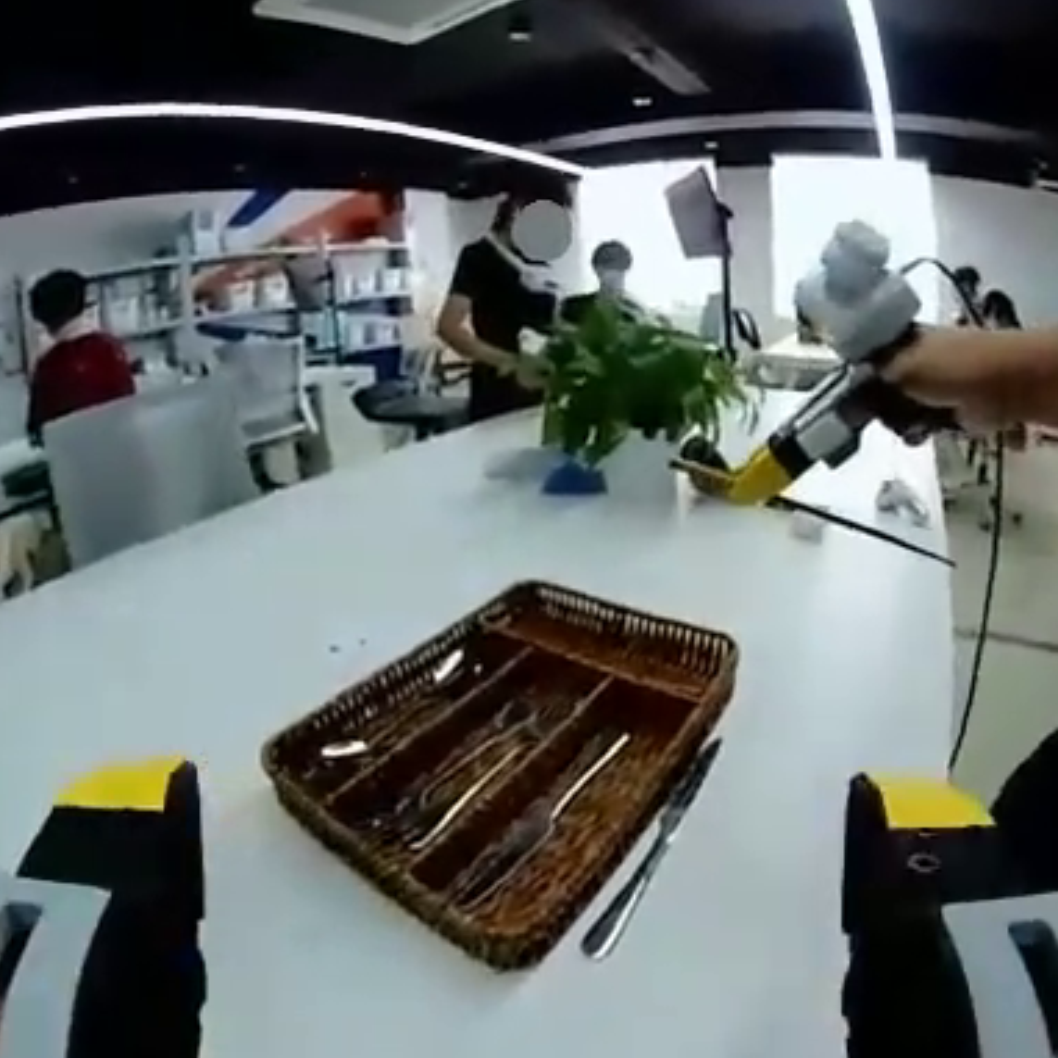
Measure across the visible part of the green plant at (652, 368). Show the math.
Physical size ≈ 28.8 cm
Endpoints: (546, 391), (720, 354)
Size in the image = √((720 - 546)² + (391 - 354)²) = 178 px
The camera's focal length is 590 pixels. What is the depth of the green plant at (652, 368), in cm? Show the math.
Depth = focal length × physical size / size in the image = 590 × 28.8 / 178 = 95.5 cm
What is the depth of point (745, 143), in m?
4.220
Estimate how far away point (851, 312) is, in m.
0.293
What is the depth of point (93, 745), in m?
0.412
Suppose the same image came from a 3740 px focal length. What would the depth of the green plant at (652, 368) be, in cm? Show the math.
Depth = focal length × physical size / size in the image = 3740 × 28.8 / 178 = 605.1 cm
